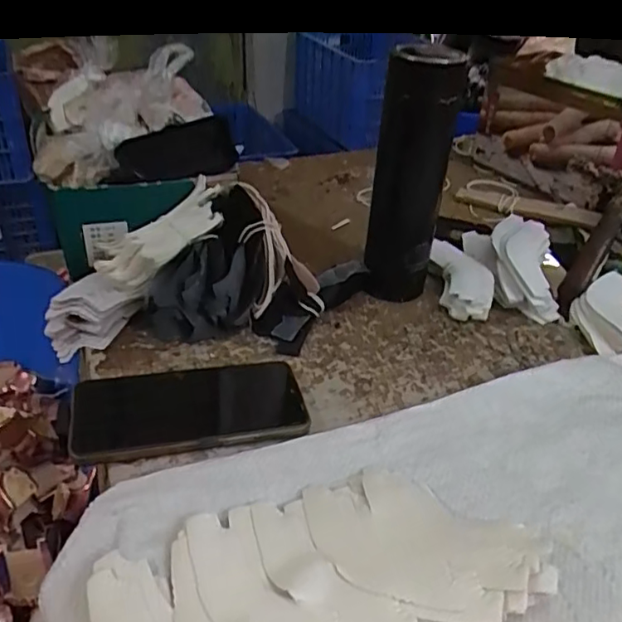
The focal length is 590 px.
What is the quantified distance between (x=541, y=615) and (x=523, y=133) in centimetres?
68.7

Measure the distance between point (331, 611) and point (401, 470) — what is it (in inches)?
4.82

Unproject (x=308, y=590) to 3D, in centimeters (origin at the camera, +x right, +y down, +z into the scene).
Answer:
(-0.2, 14.6, 30.8)

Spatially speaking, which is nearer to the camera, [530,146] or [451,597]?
[451,597]

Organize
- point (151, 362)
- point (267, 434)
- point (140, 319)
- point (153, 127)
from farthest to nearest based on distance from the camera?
point (153, 127), point (140, 319), point (151, 362), point (267, 434)

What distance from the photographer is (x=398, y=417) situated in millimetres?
440

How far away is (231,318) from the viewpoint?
1.686 ft

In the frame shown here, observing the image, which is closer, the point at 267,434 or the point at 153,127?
the point at 267,434

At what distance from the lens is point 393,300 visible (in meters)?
0.590

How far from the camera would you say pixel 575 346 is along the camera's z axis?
542mm

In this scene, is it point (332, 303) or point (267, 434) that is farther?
point (332, 303)

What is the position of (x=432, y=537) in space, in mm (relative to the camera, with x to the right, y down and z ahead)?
(68, 127, 329)

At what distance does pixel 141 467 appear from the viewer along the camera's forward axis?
38.7 cm

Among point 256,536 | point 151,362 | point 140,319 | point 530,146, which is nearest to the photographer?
point 256,536

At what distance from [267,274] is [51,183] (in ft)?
0.692

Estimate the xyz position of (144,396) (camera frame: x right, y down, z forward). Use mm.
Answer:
(-126, 64, 445)

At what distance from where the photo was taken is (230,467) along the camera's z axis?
0.387m

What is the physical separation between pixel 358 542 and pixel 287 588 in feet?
0.164

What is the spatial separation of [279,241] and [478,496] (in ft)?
0.924

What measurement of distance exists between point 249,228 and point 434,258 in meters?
0.227

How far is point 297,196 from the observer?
822mm

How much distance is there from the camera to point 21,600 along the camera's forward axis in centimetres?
42.9

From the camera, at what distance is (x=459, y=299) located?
1.866 feet
